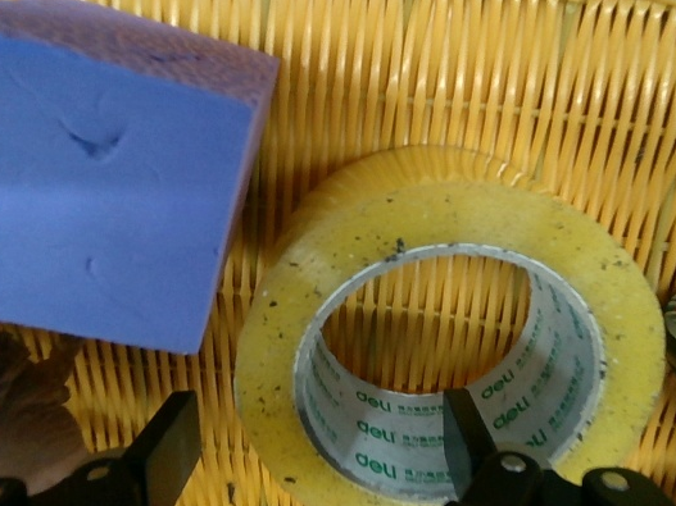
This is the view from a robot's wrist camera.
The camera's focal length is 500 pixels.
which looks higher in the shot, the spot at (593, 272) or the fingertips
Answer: The spot at (593, 272)
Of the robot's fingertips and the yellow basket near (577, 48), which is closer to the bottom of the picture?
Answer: The robot's fingertips
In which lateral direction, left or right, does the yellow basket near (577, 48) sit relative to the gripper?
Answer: Right!
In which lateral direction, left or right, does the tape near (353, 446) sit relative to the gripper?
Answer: Right!
